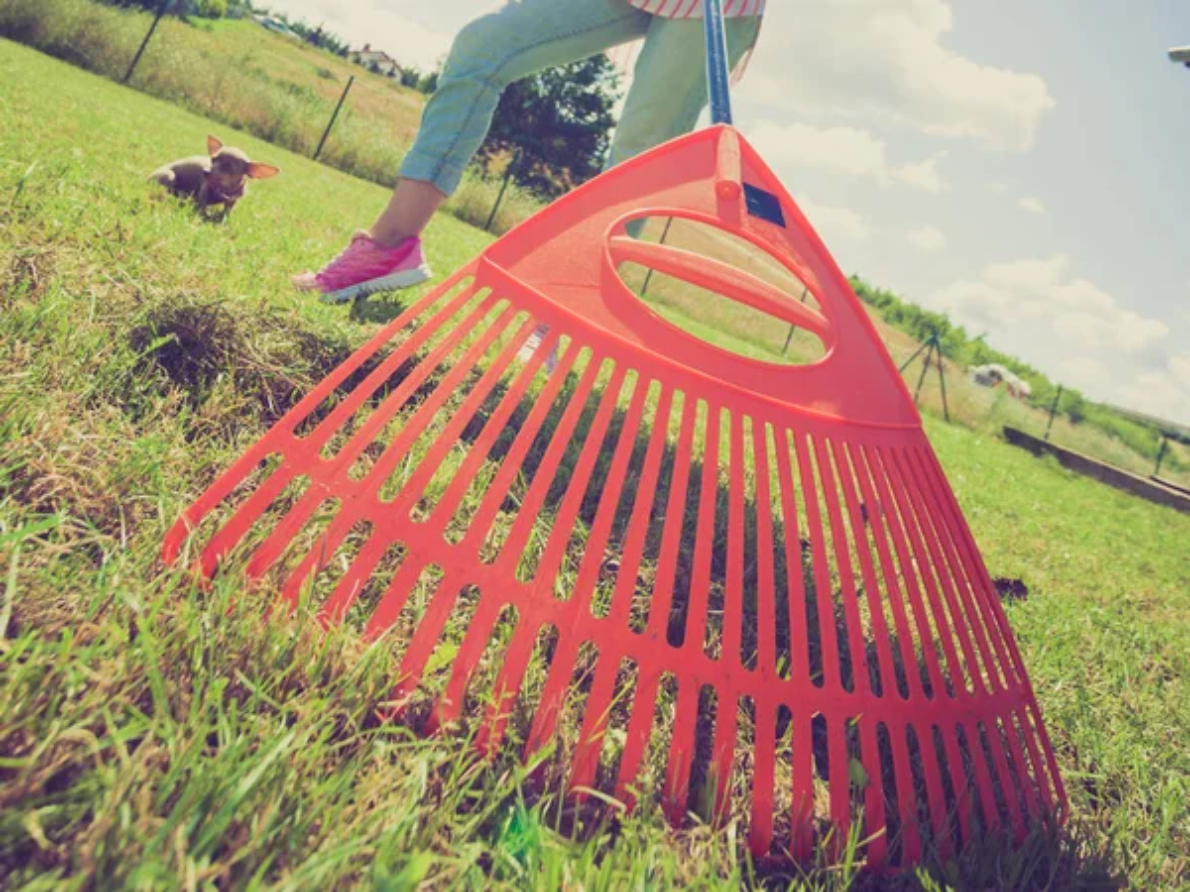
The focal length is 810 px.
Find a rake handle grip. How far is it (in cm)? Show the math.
Pixel: (720, 282)
Edges: (611, 238), (832, 326)
Size in pixels = sqrt((832 - 611)**2 + (326 - 238)**2) = 238 px
True size ~ 15.1 cm
Distance = focal length * true size / size in pixels = 810 * 15.1 / 238 = 51.4 cm
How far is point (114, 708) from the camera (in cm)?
30.0
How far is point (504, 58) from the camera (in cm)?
76.4
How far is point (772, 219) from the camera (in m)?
0.533
